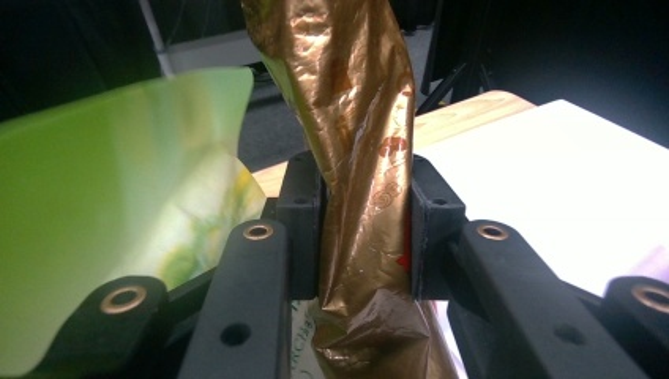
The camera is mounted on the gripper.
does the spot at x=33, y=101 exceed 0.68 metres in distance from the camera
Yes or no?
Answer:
Yes.
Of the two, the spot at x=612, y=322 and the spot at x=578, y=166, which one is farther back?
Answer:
spot at x=578, y=166
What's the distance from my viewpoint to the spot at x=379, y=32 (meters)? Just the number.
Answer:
0.089
